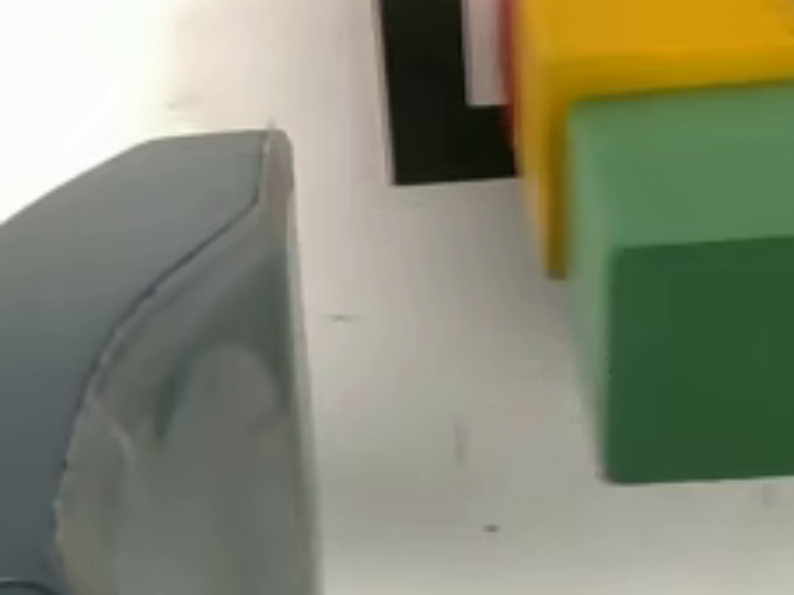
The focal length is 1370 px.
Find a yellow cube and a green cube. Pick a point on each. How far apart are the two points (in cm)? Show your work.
Yellow cube: pixel (648, 15), depth ~ 20.3 cm
Green cube: pixel (750, 243), depth ~ 16.5 cm
Gap across the image ~ 3.5 cm
Depth gap = 20.3 - 16.5 = 3.8 cm
Straight-line distance = sqrt(gap across the image**2 + depth gap**2) = sqrt(3.5**2 + 3.8**2) = 5.2 cm
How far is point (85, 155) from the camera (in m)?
0.301
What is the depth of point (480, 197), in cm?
30.2
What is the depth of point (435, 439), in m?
0.343
